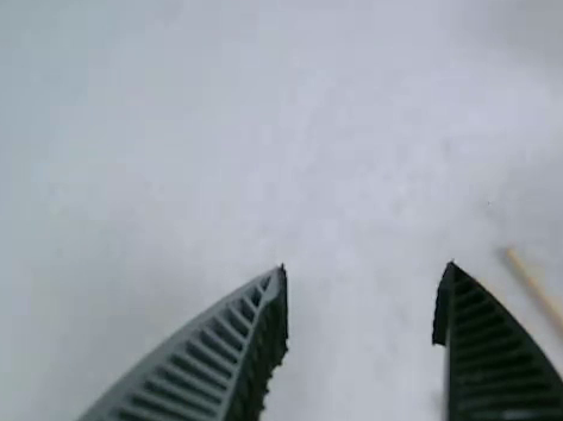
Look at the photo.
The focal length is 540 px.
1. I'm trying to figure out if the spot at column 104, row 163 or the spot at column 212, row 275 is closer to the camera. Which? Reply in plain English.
Of the spot at column 104, row 163 and the spot at column 212, row 275, the camera is closer to the spot at column 212, row 275.
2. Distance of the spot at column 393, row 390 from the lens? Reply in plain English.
The spot at column 393, row 390 appears at a camera distance of 7.5 inches.
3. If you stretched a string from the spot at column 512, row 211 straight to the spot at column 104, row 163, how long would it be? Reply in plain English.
From the spot at column 512, row 211 to the spot at column 104, row 163 it is 7.7 inches.
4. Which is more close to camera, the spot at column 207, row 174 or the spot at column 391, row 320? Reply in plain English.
Of the two, the spot at column 207, row 174 and the spot at column 391, row 320, the one nearest the camera is the spot at column 391, row 320.
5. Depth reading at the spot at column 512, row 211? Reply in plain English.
The camera sees the spot at column 512, row 211 at a depth of 8.5 inches.
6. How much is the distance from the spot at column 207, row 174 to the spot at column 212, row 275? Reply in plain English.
The 3D distance between the spot at column 207, row 174 and the spot at column 212, row 275 comes to 2.1 inches.
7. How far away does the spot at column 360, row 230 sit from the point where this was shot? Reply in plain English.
The spot at column 360, row 230 lies at roughly 8.9 inches from the camera.
